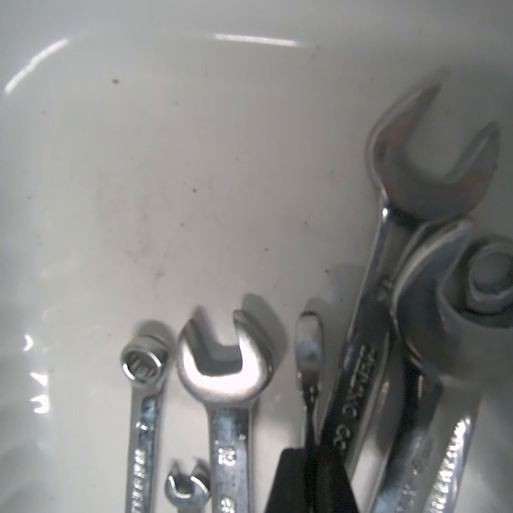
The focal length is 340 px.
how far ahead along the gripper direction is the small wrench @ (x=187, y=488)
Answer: 0.007 metres.
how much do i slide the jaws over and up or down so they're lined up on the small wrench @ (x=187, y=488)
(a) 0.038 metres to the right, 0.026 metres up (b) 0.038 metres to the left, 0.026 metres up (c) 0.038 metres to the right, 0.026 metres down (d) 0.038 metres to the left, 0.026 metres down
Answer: (d) 0.038 metres to the left, 0.026 metres down
